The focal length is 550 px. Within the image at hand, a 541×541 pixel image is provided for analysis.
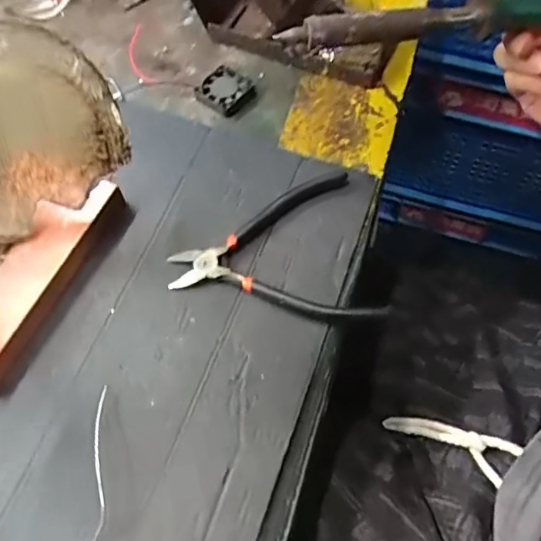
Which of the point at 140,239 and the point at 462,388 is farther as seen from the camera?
the point at 462,388

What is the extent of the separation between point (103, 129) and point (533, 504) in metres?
0.375

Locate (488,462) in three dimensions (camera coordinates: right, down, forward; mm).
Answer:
(155, 136, 389)

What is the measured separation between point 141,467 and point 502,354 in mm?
315

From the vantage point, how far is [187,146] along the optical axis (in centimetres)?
44.7

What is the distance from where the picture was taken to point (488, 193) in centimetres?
87.0

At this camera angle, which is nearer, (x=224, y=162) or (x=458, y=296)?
(x=224, y=162)

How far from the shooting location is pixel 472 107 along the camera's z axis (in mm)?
740

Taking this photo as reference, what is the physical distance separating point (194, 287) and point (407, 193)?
0.619m

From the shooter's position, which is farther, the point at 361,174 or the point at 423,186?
the point at 423,186

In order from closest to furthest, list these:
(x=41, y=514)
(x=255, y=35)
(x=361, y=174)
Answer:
(x=41, y=514)
(x=361, y=174)
(x=255, y=35)

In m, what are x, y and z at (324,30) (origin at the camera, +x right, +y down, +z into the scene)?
(0.035, -0.155, 0.352)

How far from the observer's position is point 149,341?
0.374m

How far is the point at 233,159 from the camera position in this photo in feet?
1.432

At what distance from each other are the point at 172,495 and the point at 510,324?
0.331 m

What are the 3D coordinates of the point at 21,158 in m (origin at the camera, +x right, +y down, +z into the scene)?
(-0.166, -0.075, 0.365)

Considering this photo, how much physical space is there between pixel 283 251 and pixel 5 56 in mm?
217

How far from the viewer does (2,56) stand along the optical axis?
26.3 cm

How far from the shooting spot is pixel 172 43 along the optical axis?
0.503m

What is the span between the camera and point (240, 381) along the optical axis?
14.07 inches

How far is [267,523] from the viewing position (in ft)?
1.053

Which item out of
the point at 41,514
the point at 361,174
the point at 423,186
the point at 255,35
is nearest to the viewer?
the point at 41,514

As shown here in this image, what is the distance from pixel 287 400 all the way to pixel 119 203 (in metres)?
0.191
